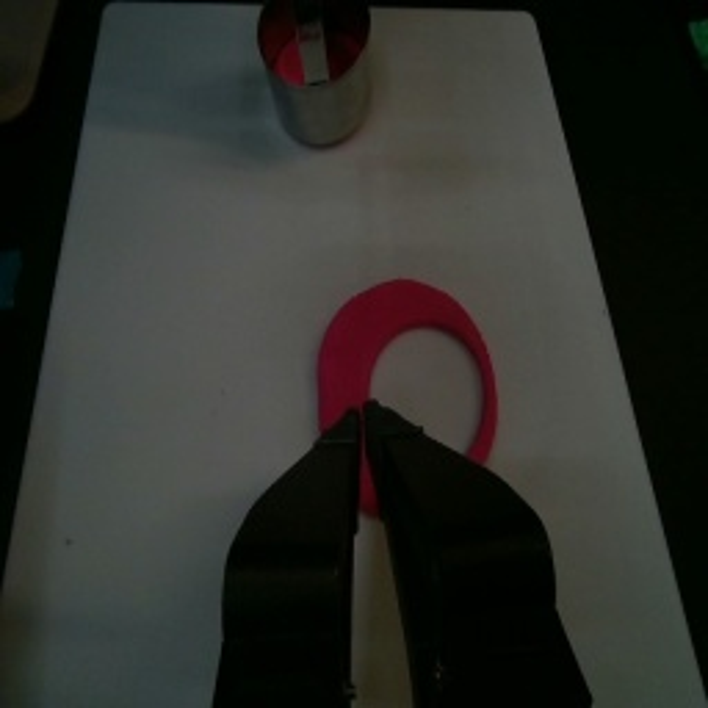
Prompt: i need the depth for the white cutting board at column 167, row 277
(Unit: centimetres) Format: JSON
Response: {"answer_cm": 21.5}

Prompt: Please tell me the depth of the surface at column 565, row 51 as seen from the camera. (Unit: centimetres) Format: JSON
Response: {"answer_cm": 27.8}

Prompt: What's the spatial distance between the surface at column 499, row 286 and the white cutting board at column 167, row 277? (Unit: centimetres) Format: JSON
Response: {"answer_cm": 16.8}

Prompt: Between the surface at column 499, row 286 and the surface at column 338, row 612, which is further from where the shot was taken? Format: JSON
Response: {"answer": "surface at column 499, row 286"}

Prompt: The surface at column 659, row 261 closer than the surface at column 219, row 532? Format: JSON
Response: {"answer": false}

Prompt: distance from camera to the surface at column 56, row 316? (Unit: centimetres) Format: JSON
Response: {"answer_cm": 20.7}

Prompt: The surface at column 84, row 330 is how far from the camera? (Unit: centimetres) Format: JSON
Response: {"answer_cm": 20.5}

